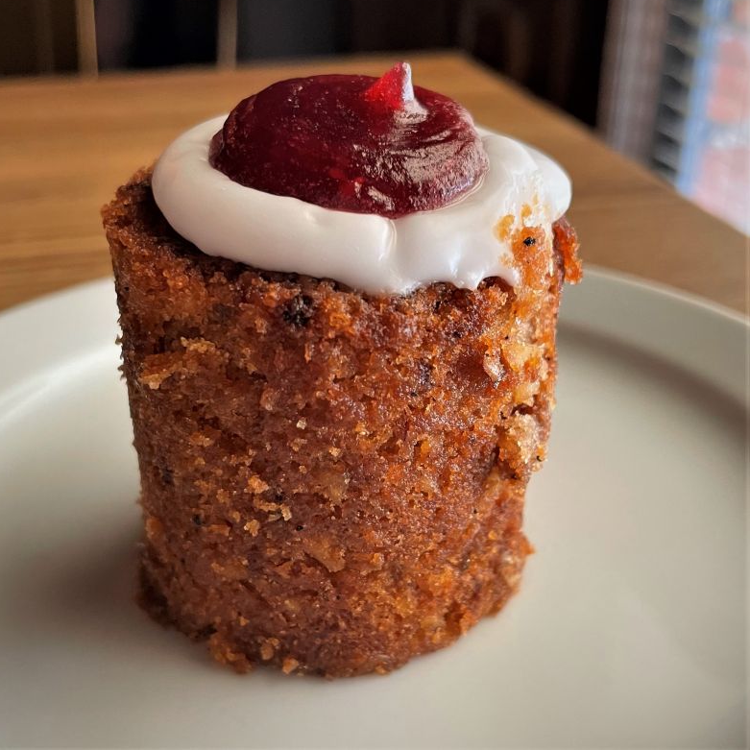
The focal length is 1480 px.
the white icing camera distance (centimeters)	17.4
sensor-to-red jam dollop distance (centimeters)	18.0
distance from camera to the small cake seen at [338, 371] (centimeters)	17.9
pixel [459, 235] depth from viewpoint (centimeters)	17.7
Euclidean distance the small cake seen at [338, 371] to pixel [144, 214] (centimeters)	3.5
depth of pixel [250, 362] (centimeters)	18.0
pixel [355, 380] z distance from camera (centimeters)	18.0
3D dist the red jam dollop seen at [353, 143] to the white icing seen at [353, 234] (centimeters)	1.3
